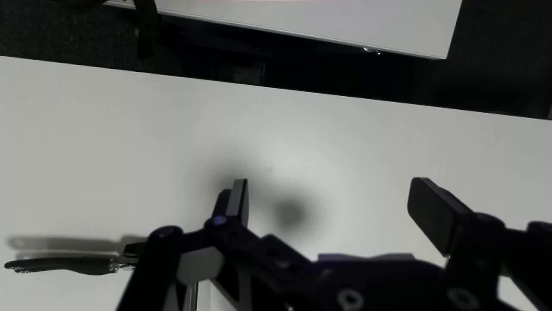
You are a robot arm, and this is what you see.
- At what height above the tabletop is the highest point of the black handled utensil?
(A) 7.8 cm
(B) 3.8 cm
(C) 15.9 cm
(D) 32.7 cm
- B
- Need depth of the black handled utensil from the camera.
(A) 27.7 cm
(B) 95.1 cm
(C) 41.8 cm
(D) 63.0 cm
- C
